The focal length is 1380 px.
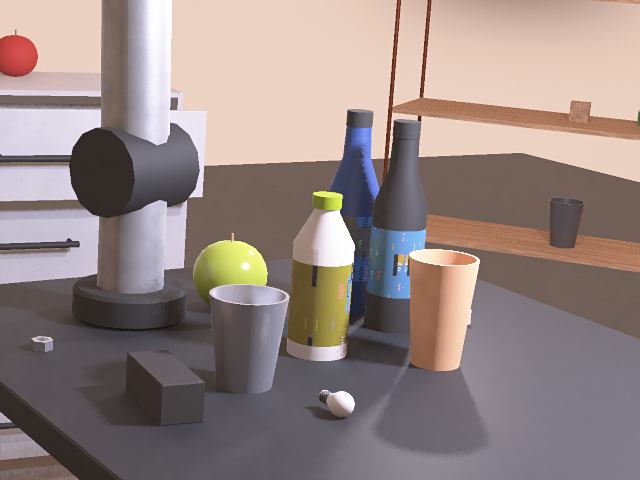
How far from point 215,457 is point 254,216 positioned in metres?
4.39

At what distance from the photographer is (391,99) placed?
282.2 centimetres

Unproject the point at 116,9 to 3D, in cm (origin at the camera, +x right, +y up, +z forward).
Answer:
(-20.8, 23.6, 141.6)

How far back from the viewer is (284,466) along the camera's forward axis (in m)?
1.12

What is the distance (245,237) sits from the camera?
512.8 cm

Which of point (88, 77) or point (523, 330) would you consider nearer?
point (523, 330)

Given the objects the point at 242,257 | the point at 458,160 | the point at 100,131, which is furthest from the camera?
the point at 458,160

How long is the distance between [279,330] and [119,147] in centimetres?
27.8

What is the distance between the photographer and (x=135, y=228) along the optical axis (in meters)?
1.46

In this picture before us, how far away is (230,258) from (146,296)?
113mm

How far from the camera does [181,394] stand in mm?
1194

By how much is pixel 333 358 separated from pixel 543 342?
0.26m

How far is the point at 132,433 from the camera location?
117.1 centimetres

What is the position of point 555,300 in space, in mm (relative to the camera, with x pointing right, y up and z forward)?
(771, -198, 4532)

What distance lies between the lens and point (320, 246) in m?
1.38

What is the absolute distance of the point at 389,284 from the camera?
4.949ft

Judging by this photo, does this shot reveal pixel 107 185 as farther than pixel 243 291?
Yes
